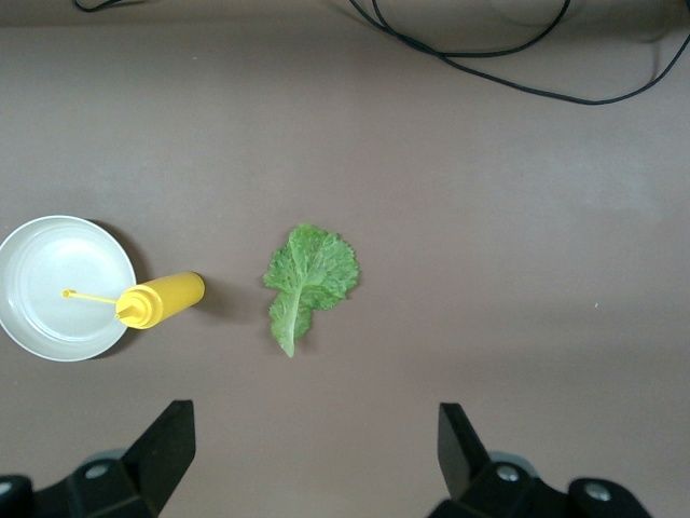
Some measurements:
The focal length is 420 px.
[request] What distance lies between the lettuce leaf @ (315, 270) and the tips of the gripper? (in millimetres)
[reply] 399
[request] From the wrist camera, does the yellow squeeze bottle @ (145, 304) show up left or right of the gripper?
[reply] left
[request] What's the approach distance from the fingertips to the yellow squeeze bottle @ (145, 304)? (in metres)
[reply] 0.27
